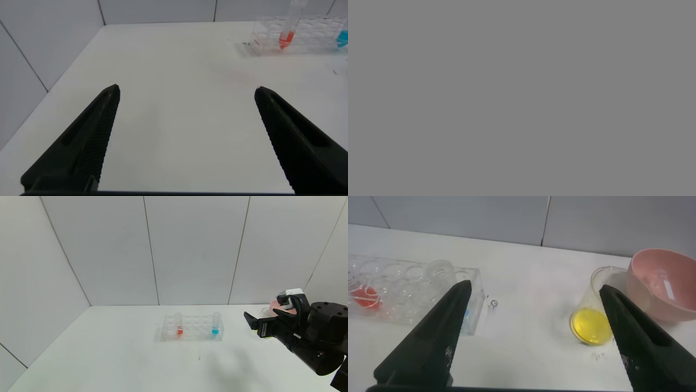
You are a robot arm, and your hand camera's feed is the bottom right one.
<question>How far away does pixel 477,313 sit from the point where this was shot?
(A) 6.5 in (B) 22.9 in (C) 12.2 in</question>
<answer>C</answer>
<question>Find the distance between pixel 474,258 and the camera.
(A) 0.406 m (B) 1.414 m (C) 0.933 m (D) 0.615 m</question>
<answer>A</answer>
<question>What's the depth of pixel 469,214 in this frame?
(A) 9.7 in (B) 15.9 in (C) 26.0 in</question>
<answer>B</answer>
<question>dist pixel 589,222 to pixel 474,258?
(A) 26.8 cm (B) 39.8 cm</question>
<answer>A</answer>
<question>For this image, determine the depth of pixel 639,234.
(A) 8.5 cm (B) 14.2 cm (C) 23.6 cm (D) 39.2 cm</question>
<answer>D</answer>
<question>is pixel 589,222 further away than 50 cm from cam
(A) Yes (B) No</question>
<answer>B</answer>
